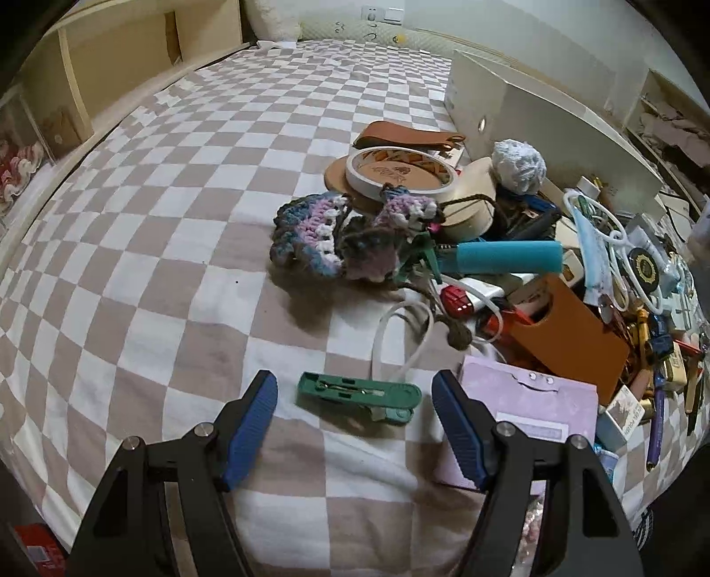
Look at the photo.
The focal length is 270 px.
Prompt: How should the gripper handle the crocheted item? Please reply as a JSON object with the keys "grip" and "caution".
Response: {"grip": "Close the fingers gently around a thick part of the crocheted fabric.", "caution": "Lift slowly so that the yarn does not snag on nearby objects."}

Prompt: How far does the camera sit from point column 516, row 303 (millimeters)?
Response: 144 mm

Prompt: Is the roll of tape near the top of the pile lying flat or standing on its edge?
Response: The roll of tape is lying flat.

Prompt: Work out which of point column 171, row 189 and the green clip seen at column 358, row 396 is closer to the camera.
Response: The green clip seen at column 358, row 396

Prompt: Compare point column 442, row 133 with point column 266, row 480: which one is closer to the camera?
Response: Point column 266, row 480

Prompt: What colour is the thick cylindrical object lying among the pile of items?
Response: The cylindrical object is bright blue.

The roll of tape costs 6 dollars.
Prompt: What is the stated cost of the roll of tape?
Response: 6 dollars

